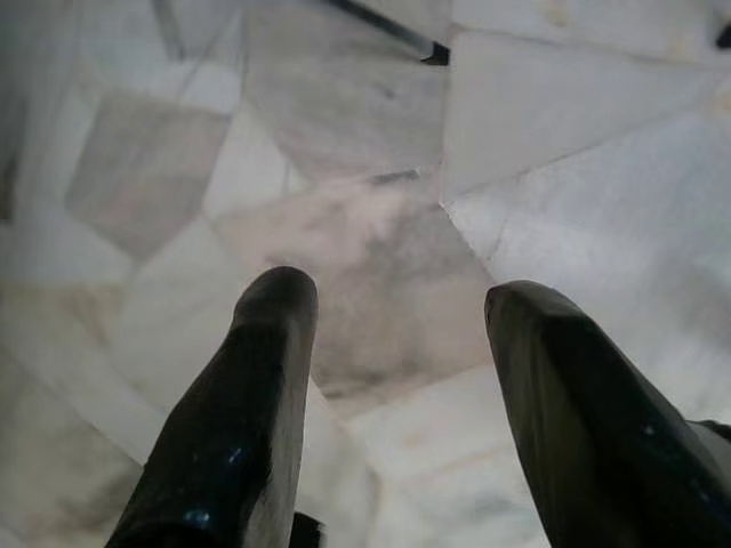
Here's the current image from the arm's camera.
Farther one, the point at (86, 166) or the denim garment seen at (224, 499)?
I can't see the denim garment here.
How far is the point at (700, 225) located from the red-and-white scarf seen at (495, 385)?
I can't find the red-and-white scarf in this picture.
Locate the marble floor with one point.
(366, 136)
